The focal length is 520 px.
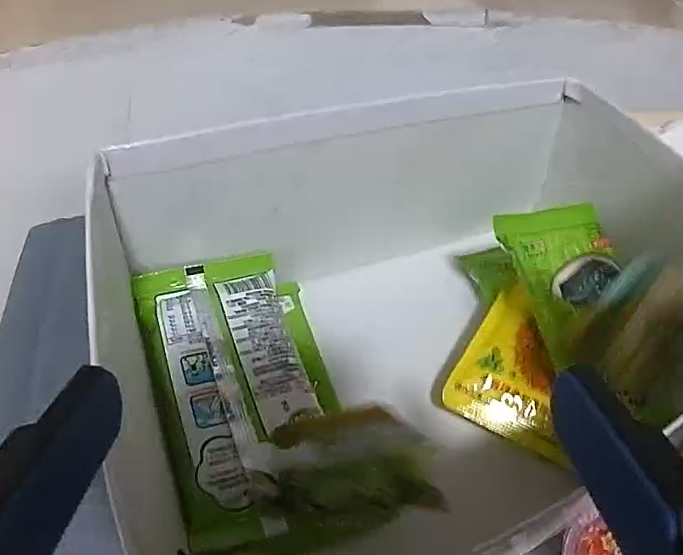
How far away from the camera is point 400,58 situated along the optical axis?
1.193 ft

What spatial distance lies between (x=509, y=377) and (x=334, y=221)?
0.129 m

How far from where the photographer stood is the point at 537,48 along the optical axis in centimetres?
38.2

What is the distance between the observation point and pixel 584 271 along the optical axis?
259mm

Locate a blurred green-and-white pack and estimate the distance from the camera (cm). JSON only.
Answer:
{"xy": [350, 459], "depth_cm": 21.6}

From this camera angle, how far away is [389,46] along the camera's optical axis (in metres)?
0.355

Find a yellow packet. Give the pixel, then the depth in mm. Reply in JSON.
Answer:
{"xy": [499, 378], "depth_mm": 246}

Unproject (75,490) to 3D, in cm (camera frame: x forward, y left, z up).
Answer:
(8.2, 4.8, -4.1)

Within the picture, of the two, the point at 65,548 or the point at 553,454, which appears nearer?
the point at 65,548

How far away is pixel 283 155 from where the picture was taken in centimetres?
25.3

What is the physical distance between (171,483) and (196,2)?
33.1 centimetres

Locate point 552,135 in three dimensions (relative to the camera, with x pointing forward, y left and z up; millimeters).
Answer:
(316, -139, 90)

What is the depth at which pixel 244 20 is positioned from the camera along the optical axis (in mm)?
324

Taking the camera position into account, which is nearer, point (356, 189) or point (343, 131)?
point (343, 131)

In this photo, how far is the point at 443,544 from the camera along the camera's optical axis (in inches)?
8.32

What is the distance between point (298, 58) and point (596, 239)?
0.234 m

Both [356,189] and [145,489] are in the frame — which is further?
[356,189]

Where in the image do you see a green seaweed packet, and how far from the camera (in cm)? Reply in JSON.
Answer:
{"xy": [563, 258], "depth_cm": 26.4}

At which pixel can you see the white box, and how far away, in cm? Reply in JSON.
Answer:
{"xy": [350, 147], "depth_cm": 26.4}

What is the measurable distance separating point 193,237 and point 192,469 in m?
0.120

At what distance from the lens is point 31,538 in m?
0.066
